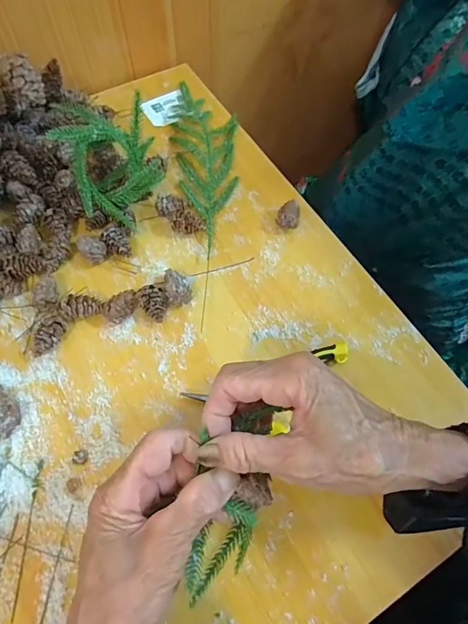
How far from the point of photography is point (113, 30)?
1.557ft

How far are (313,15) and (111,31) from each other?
0.32 m

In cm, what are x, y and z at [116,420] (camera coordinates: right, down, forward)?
(-9.6, 8.8, 33.2)

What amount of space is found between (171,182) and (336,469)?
350mm

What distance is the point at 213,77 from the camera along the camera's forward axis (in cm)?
60.4

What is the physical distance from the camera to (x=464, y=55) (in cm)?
33.0

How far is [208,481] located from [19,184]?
1.146 feet

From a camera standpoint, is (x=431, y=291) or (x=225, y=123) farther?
(x=431, y=291)

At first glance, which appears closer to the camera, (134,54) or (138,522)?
(138,522)

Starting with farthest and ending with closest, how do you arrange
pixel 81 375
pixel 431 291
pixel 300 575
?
pixel 431 291 > pixel 81 375 > pixel 300 575

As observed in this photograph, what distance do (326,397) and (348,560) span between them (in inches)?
6.25

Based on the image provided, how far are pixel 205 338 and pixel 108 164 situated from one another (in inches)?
7.89

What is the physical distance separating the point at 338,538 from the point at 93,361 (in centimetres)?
24.1

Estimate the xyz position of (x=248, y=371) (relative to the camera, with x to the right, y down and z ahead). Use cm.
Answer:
(0.8, 3.4, 23.2)

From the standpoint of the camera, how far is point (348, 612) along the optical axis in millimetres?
282

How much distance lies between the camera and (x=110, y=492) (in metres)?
0.23

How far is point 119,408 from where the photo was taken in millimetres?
337

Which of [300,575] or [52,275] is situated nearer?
[300,575]

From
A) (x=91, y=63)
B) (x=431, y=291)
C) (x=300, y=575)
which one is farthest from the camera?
(x=431, y=291)

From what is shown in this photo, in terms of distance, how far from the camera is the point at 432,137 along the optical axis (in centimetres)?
44.1

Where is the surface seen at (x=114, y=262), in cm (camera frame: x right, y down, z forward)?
(-11.7, -4.8, 40.0)

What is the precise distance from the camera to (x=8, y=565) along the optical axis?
0.29 m

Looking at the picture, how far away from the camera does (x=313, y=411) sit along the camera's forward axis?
216mm
